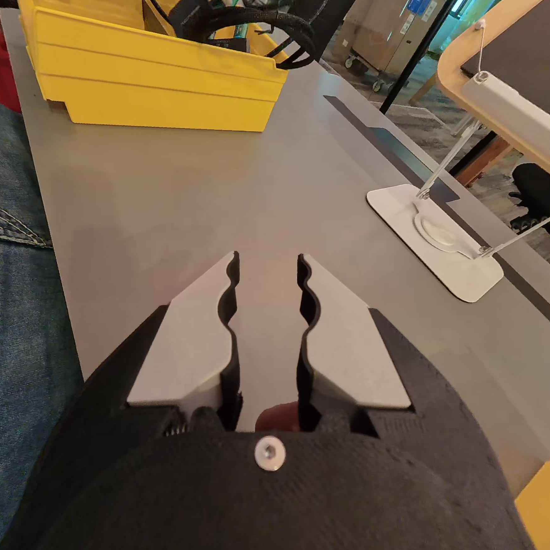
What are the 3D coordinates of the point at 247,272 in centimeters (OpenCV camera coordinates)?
(-3.0, -0.3, 25.9)

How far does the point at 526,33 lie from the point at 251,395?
0.487m

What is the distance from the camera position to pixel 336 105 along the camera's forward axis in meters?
0.623

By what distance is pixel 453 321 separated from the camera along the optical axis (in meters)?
0.324

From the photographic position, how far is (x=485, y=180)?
287.5 cm

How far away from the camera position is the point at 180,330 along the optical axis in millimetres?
81

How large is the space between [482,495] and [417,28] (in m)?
4.321

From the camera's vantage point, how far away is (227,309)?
3.94 inches

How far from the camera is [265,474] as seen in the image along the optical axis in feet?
0.151

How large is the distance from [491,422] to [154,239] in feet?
1.251

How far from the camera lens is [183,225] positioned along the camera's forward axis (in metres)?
0.265

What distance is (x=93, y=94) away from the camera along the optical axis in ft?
0.901

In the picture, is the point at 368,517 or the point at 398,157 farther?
the point at 398,157

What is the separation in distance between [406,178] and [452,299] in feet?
0.938

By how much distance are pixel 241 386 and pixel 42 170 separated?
28.2cm

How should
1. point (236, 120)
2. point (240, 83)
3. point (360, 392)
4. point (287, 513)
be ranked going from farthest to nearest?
point (236, 120)
point (240, 83)
point (360, 392)
point (287, 513)

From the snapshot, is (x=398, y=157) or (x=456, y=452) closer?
(x=456, y=452)

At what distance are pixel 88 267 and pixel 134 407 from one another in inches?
7.65

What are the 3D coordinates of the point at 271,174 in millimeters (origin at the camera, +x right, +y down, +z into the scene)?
(-7, -146, 371)

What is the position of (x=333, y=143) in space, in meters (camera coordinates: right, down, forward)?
(0.109, -0.254, 0.498)

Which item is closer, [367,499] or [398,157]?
[367,499]

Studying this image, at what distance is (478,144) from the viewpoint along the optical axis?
165.7 centimetres

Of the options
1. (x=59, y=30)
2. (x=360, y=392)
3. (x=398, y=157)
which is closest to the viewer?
(x=360, y=392)
